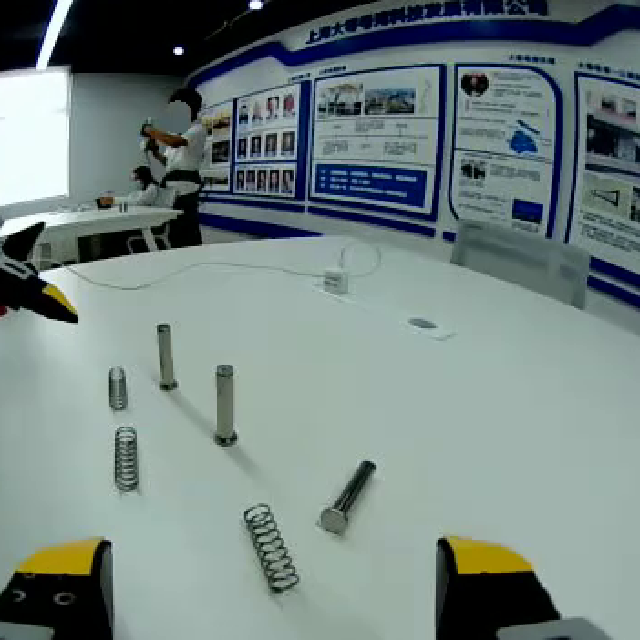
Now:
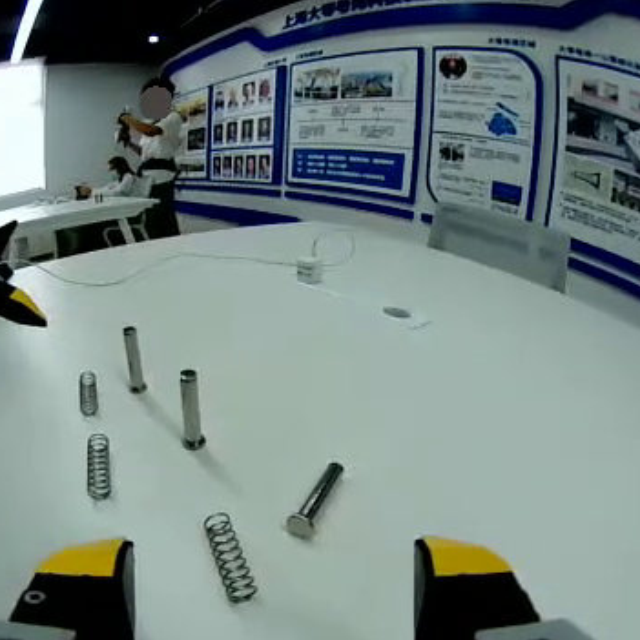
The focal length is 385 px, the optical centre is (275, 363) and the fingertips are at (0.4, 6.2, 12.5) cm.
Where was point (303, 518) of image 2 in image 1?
[338, 512]
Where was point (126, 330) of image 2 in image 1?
[160, 327]
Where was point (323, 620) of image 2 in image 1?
[355, 614]
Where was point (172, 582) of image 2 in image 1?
[206, 573]
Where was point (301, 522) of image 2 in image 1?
[336, 516]
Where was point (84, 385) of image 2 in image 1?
[114, 380]
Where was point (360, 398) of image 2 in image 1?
[387, 402]
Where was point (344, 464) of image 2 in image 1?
[376, 462]
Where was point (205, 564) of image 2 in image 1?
[245, 554]
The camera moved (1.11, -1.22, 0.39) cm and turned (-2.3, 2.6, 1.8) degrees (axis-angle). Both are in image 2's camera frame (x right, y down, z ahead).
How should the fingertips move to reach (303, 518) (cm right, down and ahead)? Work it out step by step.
Same point in image 1: (338, 512)
Lens distortion: small
Without the rotation = (338, 512) rotated by (2.3, -2.6, -1.8) degrees = (324, 492)
Parallax in y = 492 - 518 = -26 px
Pixels from centre = 492 - 363 = 129 px
Depth = (focal length * move down - pixels from centre * move ahead) / parallax = (385 * (-1.22) - 129 * 0.39) / (-26) = (-469.7 - 50.31) / (-26) = -520.01 / (-26) = 20.0 cm
Right of the camera: about 1.6 cm
Down from the camera: about 8.6 cm
Offset = (right, down, depth) - fingertips = (1.6, 8.6, 20.0) - (0.4, 6.2, 12.5) = (1.2, 2.4, 7.5) cm
Between the fingers? no
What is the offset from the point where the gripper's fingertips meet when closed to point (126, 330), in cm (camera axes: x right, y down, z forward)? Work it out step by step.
Same point in image 1: (160, 327)
Lens distortion: small
Without the rotation = (160, 327) rotated by (2.3, -2.6, -1.8) degrees = (139, 315)
Parallax in y = 315 - 330 = -15 px
Pixels from centre = 315 - 363 = -48 px
Depth = (focal length * move down - pixels from centre * move ahead) / parallax = (385 * (-1.22) - (-48) * 0.39) / (-15) = (-469.7 - (-18.72)) / (-15) = -450.98 / (-15) = 30.1 cm
Right of the camera: about -12.3 cm
Down from the camera: about -2.7 cm
Offset = (right, down, depth) - fingertips = (-12.3, -2.7, 30.1) - (0.4, 6.2, 12.5) = (-12.7, -8.9, 17.6) cm
Between the fingers? no
